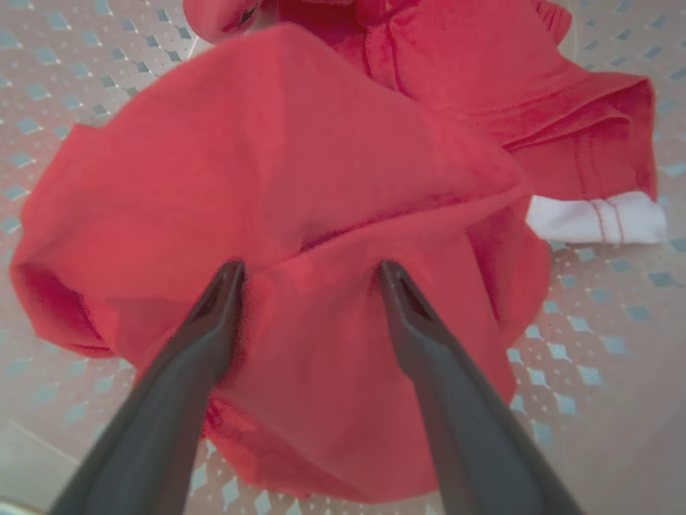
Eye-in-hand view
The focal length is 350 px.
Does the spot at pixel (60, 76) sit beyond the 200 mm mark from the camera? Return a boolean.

false

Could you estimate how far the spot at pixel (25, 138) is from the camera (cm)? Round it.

12 cm

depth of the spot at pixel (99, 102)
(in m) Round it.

0.15 m

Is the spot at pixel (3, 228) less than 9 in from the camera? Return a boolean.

true

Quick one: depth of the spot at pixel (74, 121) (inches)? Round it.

6 in

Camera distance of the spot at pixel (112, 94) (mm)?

151 mm

